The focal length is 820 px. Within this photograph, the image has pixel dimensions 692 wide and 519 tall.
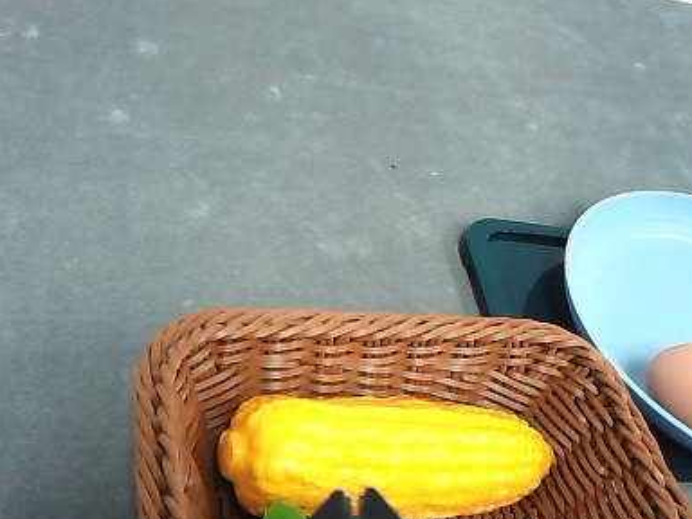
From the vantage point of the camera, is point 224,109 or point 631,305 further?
point 224,109

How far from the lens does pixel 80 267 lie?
38.8 cm

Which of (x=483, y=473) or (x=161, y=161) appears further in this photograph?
(x=161, y=161)

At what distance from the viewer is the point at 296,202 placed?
46.1 cm

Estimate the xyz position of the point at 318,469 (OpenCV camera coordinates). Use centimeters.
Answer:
(-1.0, 7.2, 27.7)

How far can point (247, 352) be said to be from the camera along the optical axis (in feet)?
1.014

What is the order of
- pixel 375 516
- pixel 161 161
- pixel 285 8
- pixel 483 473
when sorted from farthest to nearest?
1. pixel 285 8
2. pixel 161 161
3. pixel 483 473
4. pixel 375 516

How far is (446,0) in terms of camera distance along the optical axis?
2.249ft

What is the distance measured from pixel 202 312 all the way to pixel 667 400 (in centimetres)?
23.3

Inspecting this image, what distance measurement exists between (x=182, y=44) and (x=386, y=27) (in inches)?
6.51

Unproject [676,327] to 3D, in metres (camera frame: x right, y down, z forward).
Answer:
(0.191, 0.039, 0.469)

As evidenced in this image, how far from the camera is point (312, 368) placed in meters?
0.324

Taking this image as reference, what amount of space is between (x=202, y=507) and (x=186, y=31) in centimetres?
36.9

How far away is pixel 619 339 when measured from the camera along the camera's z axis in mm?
445

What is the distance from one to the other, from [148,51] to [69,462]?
29.4cm

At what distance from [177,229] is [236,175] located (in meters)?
0.059

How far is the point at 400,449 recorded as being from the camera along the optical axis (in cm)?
29.0

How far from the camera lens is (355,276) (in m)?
0.432

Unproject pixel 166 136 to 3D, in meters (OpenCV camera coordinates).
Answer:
(-0.101, -0.069, 0.471)

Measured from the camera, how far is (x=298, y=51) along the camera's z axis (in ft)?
1.876

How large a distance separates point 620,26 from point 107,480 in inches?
24.44

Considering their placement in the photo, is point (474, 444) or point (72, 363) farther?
point (72, 363)

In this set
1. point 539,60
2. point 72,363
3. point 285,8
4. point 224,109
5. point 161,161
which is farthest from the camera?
point 539,60
